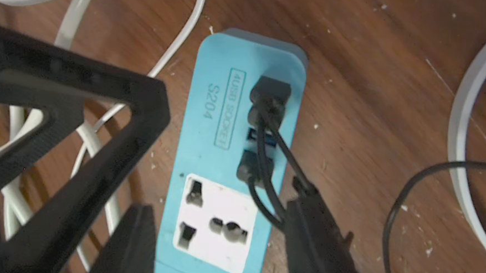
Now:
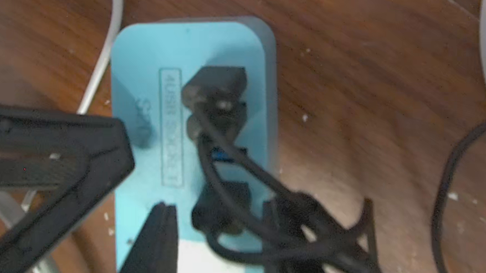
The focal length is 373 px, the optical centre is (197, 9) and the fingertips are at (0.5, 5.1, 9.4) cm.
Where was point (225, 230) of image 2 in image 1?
[258, 186]
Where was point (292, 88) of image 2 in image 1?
[311, 103]
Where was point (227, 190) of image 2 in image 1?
[265, 162]
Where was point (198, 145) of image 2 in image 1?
[255, 128]
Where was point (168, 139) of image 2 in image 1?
[225, 116]
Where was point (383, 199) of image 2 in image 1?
[355, 196]
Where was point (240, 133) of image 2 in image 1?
[280, 127]
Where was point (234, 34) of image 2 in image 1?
[287, 58]
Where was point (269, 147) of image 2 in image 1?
[290, 140]
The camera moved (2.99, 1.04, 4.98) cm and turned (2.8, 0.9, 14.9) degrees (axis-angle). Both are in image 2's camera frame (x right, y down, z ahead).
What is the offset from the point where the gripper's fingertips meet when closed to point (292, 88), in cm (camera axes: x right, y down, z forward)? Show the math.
Same point in image 1: (311, 103)
Lens distortion: small
Corrected for the turn = (311, 103) rotated by (-2.8, -0.9, -14.9) degrees = (329, 90)
Disparity in x = 329 - 292 = 37 px
Pixels from centre = 329 - 197 = 132 px
Depth = (focal length · move right - pixels from centre · move ahead) / disparity = (373 · 2.99 - 132 · 4.98) / 37 = (1115.27 - 657.36) / 37 = 457.91 / 37 = 12.4 cm
Right of the camera = (x - centre x) · depth / focal length = (292 - 197) · 12.4 / 373 = 3.2 cm
Down from the camera = (y - centre y) · depth / focal length = (88 - 9) · 12.4 / 373 = 2.6 cm
From the fingertips = (right, down, depth) - fingertips = (3.2, 2.6, 12.4) - (0.5, 5.1, 9.4) = (2.7, -2.5, 3.0) cm
Between the fingers? no
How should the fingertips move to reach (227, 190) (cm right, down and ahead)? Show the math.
Same point in image 1: (265, 162)
Lens distortion: small
Corrected for the turn = (265, 162) rotated by (-2.8, -0.9, -14.9) degrees = (300, 160)
Disparity in x = 300 - 227 = 73 px
Pixels from centre = 300 - 197 = 103 px
Depth = (focal length · move right - pixels from centre · move ahead) / disparity = (373 · 2.99 - 103 · 4.98) / 73 = (1115.27 - 512.94) / 73 = 602.33 / 73 = 8.3 cm
Right of the camera ≈ 0.7 cm
Down from the camera ≈ 3.8 cm
From the fingertips = (right, down, depth) - fingertips = (0.7, 3.8, 8.3) - (0.5, 5.1, 9.4) = (0.2, -1.3, -1.1) cm
Between the fingers? maybe
